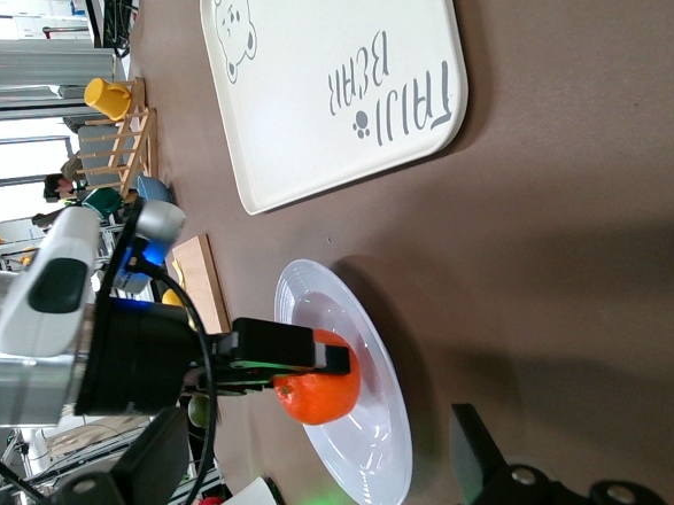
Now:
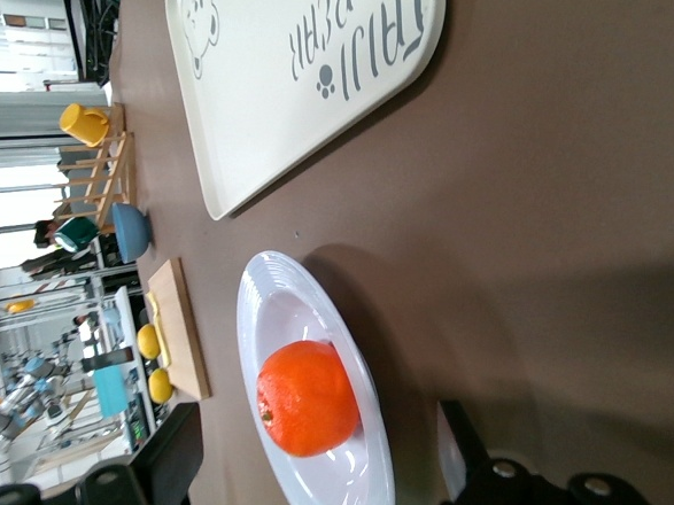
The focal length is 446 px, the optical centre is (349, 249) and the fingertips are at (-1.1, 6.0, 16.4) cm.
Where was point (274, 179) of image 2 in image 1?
[310, 194]
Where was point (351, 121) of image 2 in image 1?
[384, 164]
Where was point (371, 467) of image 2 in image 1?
[392, 435]
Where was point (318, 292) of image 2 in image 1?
[350, 297]
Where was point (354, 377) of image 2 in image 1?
[380, 364]
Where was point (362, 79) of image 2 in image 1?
[394, 133]
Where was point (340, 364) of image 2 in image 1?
[368, 355]
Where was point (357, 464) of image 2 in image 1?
[380, 431]
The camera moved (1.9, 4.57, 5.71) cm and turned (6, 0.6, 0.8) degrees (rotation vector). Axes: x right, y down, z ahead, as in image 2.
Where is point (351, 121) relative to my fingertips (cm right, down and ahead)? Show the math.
Same point in image 1: (384, 164)
Lens distortion: small
Corrected for the turn = (384, 164) rotated by (-6, -0.6, -0.8) degrees = (378, 211)
Parallax in y = 211 − 121 = 90 px
Pixels from centre = 211 − 249 = -38 px
Depth = (focal length × move down − pixels from centre × move ahead) / parallax = (446 × 4.57 − (-38) × 5.71) / 90 = (2038.22 − (-216.98)) / 90 = 2255.2 / 90 = 25.1 cm
Right of the camera = (x − centre x) × depth / focal length = (351 − 349) × 25.1 / 446 = 0.1 cm
Down from the camera = (y − centre y) × depth / focal length = (121 − 249) × 25.1 / 446 = -7.2 cm
Offset = (right, down, depth) − fingertips = (0.1, -7.2, 25.1) − (-1.1, 6.0, 16.4) = (1.2, -13.2, 8.7) cm
Would closing now pinch that exact spot? no
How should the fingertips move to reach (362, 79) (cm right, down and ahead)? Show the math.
Same point in image 1: (394, 133)
Lens distortion: small
Corrected for the turn = (394, 133) rotated by (-6, -0.6, -0.8) degrees = (387, 181)
Parallax in y = 181 − 79 = 102 px
Pixels from centre = 181 − 249 = -68 px
Depth = (focal length × move down − pixels from centre × move ahead) / parallax = (446 × 4.57 − (-68) × 5.71) / 102 = (2038.22 − (-388.28)) / 102 = 2426.5 / 102 = 23.8 cm
Right of the camera = (x − centre x) × depth / focal length = (362 − 349) × 23.8 / 446 = 0.7 cm
Down from the camera = (y − centre y) × depth / focal length = (79 − 249) × 23.8 / 446 = -9.1 cm
Offset = (right, down, depth) − fingertips = (0.7, -9.1, 23.8) − (-1.1, 6.0, 16.4) = (1.8, -15.1, 7.4) cm
Would closing now pinch that exact spot? no
